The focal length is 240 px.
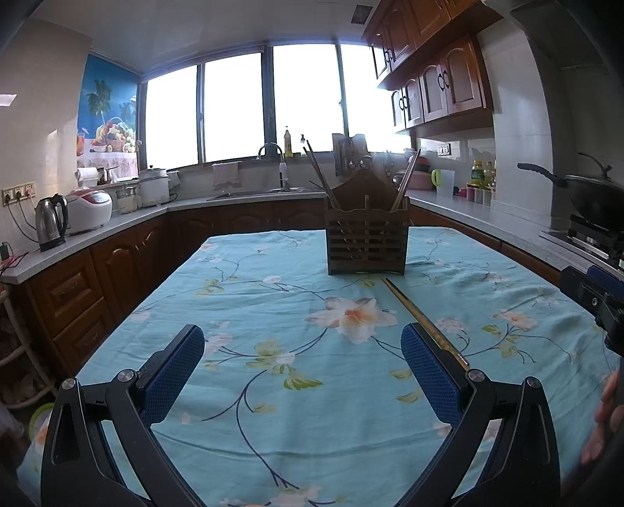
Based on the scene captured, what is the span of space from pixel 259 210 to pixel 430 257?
109.5cm

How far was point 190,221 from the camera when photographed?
1.405 metres

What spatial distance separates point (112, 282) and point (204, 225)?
0.691 m

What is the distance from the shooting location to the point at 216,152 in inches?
76.56

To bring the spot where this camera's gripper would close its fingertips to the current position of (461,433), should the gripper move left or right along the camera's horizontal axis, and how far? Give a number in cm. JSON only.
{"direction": "right", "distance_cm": 4.0}

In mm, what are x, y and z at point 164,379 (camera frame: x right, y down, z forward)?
(-48, 43, 67)

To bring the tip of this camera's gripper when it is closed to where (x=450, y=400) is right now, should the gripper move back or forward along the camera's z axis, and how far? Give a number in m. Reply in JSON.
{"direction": "back", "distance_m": 0.075}

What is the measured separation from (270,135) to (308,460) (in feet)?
7.043

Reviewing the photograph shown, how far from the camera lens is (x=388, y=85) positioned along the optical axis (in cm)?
148.8

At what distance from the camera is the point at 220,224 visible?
4.639 feet

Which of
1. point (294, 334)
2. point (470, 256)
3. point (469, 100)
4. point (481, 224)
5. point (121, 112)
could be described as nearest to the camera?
point (294, 334)

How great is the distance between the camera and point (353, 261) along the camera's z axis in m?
0.413

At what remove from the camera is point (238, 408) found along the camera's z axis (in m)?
0.169

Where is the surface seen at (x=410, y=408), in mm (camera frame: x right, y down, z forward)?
(91, 126, 155)

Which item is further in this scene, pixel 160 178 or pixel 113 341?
pixel 160 178

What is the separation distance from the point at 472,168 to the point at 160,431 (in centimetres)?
172.1

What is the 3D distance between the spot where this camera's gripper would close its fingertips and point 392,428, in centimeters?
12.1

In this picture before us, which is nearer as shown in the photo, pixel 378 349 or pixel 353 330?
pixel 378 349

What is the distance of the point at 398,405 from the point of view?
0.162 meters

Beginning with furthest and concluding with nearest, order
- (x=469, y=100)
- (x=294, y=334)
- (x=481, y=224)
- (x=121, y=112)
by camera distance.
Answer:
(x=121, y=112) → (x=469, y=100) → (x=481, y=224) → (x=294, y=334)

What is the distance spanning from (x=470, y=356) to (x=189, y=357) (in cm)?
26.1

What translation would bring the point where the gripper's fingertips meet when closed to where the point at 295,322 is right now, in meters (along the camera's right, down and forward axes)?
(-0.007, 0.047, 0.160)

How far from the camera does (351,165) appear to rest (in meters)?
1.623

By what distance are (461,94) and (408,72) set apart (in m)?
0.613

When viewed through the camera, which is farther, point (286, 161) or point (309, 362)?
point (286, 161)

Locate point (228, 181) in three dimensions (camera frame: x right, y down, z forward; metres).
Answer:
(-0.583, -0.606, 1.836)

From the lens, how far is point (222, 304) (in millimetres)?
336
